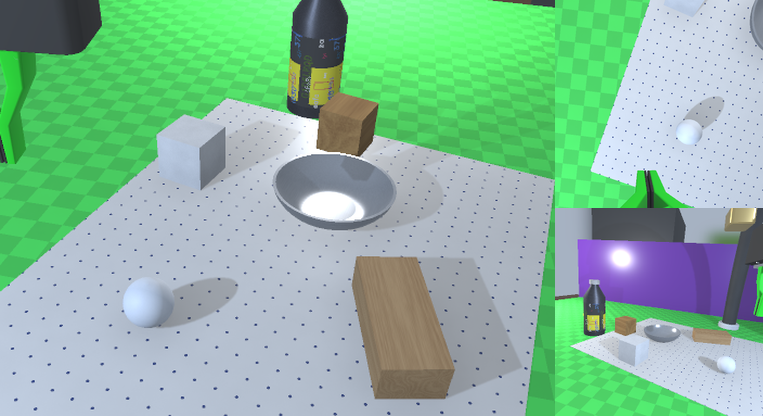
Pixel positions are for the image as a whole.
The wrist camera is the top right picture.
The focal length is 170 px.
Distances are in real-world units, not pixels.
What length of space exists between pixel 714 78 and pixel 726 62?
32 mm

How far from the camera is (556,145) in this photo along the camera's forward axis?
0.846 ft

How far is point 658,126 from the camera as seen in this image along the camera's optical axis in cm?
28.4

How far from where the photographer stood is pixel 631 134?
0.277 metres

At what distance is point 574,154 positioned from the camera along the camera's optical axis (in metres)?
0.263

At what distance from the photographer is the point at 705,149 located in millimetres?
297

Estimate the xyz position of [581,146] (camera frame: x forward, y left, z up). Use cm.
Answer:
(26.5, 13.4, -7.4)

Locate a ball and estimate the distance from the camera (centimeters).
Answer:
(689,132), 25.2 centimeters

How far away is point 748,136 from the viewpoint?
309mm

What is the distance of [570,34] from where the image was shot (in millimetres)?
260

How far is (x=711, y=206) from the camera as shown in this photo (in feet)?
0.986

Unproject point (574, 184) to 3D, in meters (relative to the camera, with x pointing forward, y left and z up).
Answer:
(0.263, 0.146, -0.141)
